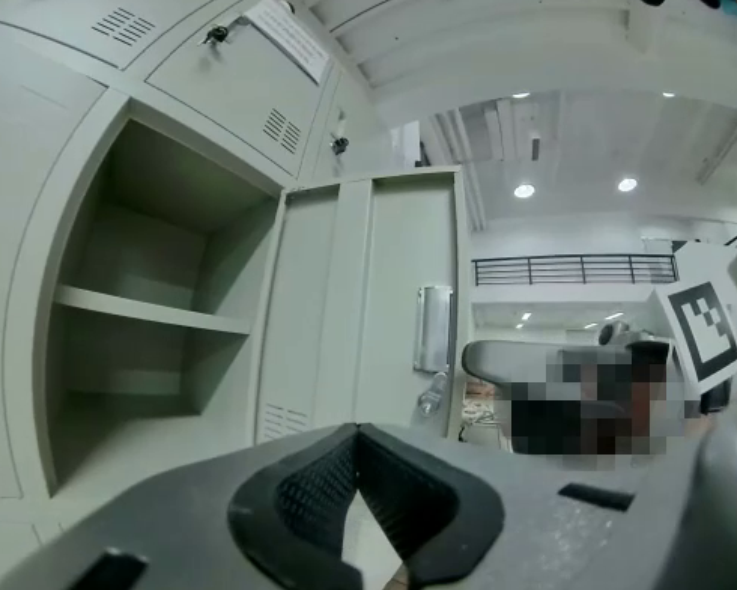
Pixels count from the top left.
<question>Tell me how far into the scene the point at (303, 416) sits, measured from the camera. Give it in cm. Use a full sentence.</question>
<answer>From the viewpoint of this photo, the point at (303, 416) is 24.7 centimeters away.</answer>
